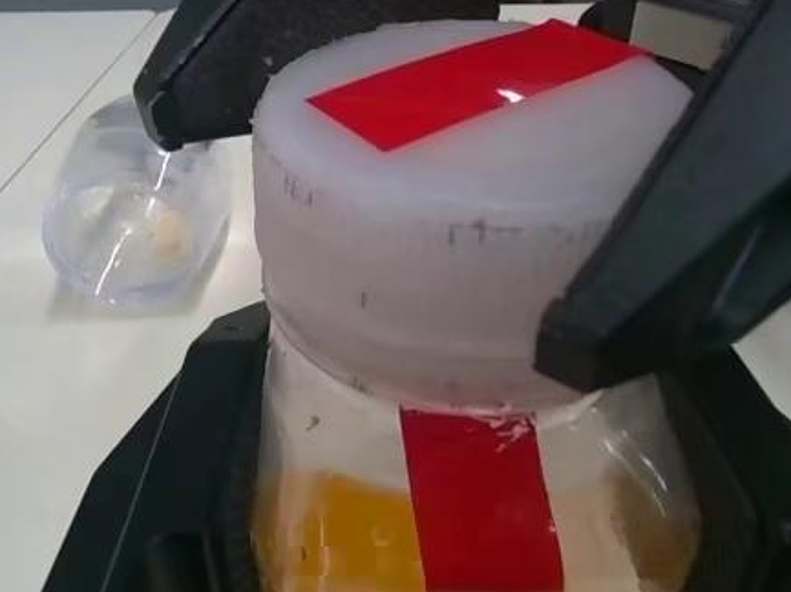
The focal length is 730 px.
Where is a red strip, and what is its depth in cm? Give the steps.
Location: (479, 530)
Edge pixels: (420, 559), (558, 540)
Apparent span = sqrt((558 - 420)**2 + (559 - 540)**2) = 139 px
Physical span ~ 1.2 cm
Depth = focal length * physical span / apparent span = 730 * 1.2 / 139 = 6.3 cm
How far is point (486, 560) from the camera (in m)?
0.06
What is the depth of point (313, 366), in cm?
6.6
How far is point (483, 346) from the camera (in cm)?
5.7
